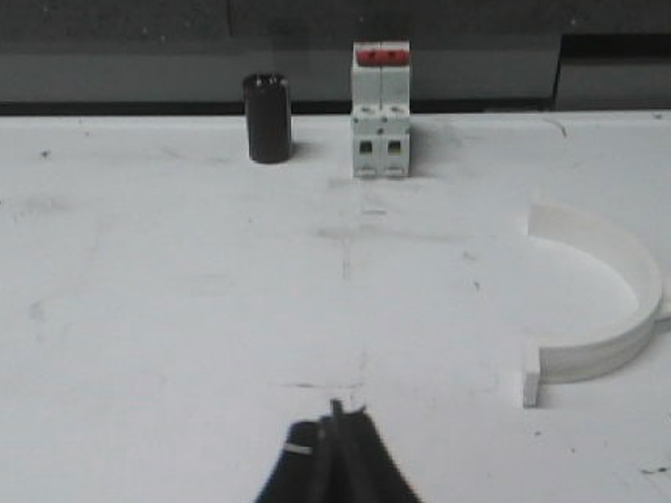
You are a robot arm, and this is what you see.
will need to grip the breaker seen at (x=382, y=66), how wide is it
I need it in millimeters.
~34 mm

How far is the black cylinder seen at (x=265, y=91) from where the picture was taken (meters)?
~0.475 m

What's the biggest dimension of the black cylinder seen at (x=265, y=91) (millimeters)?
~57 mm

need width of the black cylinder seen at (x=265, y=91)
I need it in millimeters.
~28 mm

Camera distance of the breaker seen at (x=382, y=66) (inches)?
~17.9 in

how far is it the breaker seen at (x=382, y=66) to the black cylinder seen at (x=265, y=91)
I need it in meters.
~0.074 m

